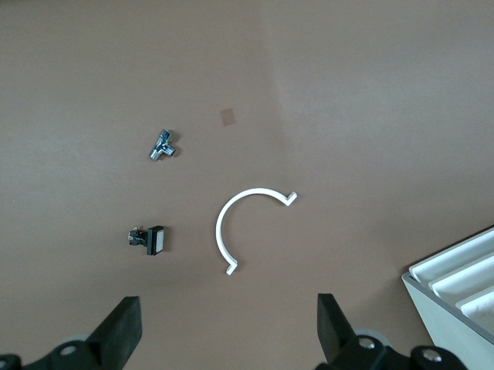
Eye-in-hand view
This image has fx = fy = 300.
[request] how far the white curved clip from gripper fingers
[reply] 0.400m
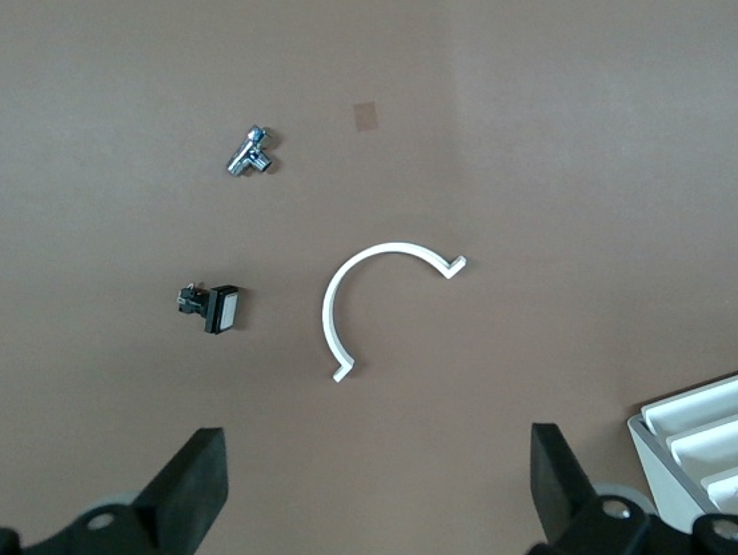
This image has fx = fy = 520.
[request] how far the white curved clip from gripper fingers
[reply] 0.413m
